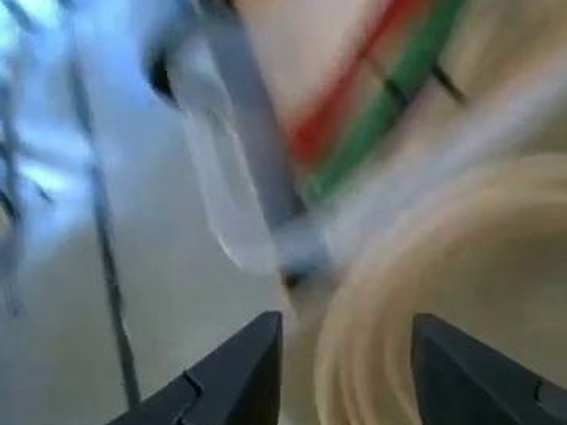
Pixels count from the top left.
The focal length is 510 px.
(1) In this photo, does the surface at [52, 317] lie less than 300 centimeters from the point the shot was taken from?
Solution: Yes.
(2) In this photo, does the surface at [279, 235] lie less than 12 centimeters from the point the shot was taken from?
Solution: No.
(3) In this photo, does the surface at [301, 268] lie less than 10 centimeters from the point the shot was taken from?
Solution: No.
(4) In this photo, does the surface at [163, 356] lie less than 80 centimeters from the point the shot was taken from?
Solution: No.
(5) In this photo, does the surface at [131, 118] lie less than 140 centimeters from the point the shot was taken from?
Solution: No.
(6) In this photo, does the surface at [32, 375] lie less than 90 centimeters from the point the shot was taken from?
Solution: No.
